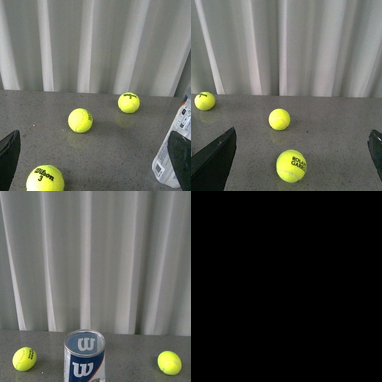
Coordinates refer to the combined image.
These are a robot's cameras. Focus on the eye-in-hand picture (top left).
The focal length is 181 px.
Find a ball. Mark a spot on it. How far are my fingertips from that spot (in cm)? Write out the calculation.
Where the fingertips would meet: pixel (91, 138), depth ≈ 10.2 cm
Ball: pixel (45, 184), depth ≈ 30.8 cm
Forward = object depth - fingertip depth = 30.8 - 10.2 = 20.6 cm
Right of the fingertips ≈ -6.2 cm
Down from the fingertips ≈ 12.4 cm
Distance = sqrt(forward^2 + right^2 + down^2) = sqrt(20.6^2 + (-6.2)^2 + 12.4^2) = 24.8 cm
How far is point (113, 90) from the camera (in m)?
0.72
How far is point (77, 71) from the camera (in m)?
0.68
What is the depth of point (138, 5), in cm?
55.0
